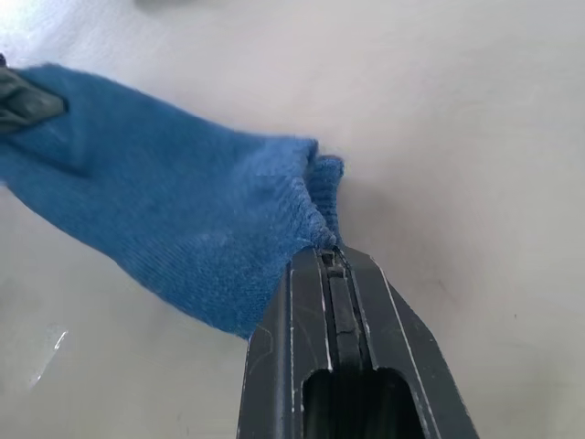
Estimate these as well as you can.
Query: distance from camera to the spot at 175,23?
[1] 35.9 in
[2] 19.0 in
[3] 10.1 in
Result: 3
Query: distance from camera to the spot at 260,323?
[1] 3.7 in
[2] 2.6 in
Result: 2
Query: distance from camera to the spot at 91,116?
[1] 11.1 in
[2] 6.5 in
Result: 2
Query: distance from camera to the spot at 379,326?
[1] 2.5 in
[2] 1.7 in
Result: 1
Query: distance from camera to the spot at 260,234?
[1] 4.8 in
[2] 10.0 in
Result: 1
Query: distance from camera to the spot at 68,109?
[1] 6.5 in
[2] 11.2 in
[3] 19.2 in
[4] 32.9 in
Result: 1
